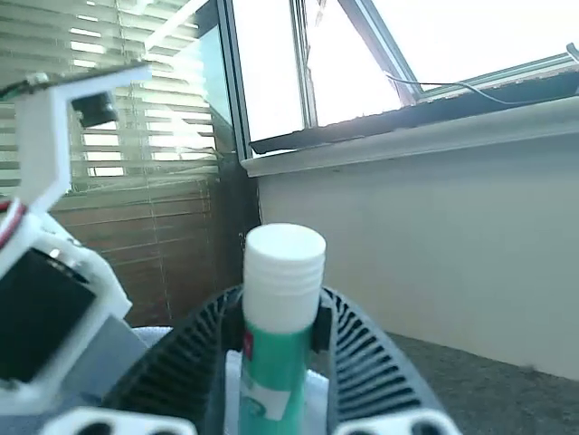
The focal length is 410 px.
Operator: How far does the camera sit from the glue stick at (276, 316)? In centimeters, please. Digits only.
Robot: 11.0
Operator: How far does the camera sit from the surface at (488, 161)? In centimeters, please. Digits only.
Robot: 43.0
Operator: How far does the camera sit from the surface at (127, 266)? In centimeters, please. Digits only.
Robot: 65.3
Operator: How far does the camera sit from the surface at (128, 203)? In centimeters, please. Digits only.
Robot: 65.7
